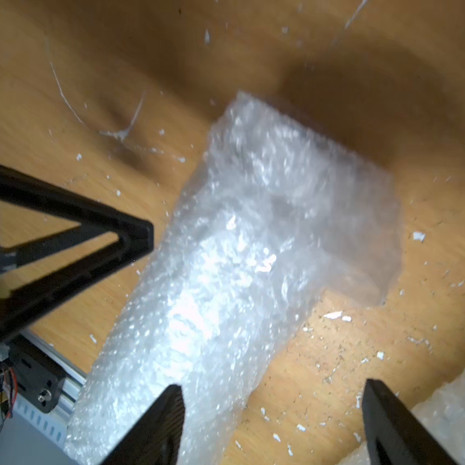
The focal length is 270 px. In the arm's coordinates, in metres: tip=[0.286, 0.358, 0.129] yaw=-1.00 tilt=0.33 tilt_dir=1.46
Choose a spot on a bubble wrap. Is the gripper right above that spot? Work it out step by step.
Bubble wrap: at (202, 294)
Where the gripper would land: (295, 316)
Gap right in the image ≈ -0.047 m
Gap up in the image ≈ 0.011 m
Image right, in the arm's axes = (cos(yaw), sin(yaw)) = (cos(-1.00), sin(-1.00)) = (0.540, -0.841)
Image up, in the arm's axes = (-sin(yaw), cos(yaw)) = (0.841, 0.540)
Move = gap right × image right + gap up × image up = -0.047 × (0.540, -0.841) + 0.011 × (0.841, 0.540) = (-0.016, 0.045) m
New position = tip + move = (0.286, 0.358) + (-0.016, 0.045) = (0.270, 0.403) m
Distance to move = √((-0.016)² + 0.045²) = 0.048 m
Lined up (within 0.02 m)? 0.048 ≥ 0.02, so no
